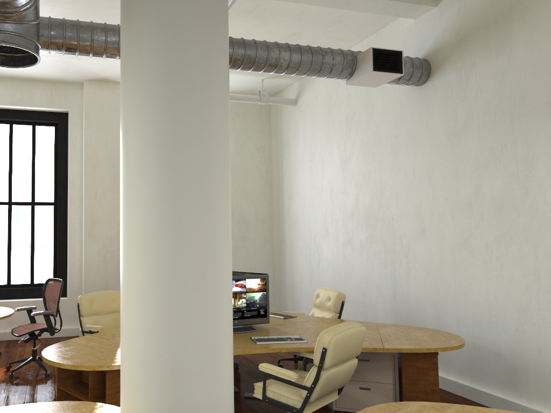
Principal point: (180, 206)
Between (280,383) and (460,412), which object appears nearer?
(460,412)

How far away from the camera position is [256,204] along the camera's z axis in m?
9.30

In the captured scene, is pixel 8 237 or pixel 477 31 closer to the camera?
pixel 477 31

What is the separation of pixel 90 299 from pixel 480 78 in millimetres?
4931

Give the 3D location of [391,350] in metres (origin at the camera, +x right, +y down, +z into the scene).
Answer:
(1.80, 1.22, 4.06)

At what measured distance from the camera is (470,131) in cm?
498

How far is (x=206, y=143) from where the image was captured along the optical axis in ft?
6.73

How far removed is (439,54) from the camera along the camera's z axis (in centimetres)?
539

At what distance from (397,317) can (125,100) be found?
5.22 meters

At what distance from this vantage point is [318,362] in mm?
3475

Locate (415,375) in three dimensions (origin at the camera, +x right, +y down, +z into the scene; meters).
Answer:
(2.04, 1.47, 4.15)

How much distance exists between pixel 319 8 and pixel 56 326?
632 centimetres

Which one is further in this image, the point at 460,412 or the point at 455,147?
the point at 455,147

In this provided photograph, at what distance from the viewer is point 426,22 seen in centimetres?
557

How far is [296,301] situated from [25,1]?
22.0 ft

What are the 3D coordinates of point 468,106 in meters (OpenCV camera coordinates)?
(3.03, -1.05, 5.01)

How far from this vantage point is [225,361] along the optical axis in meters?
2.06

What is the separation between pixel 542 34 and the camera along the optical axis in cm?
427

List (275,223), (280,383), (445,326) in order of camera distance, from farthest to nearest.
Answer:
(275,223)
(445,326)
(280,383)

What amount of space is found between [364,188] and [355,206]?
12.5 inches

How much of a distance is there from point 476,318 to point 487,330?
6.1 inches

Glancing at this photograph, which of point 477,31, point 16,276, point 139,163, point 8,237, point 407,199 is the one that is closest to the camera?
point 139,163

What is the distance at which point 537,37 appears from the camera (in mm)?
4306
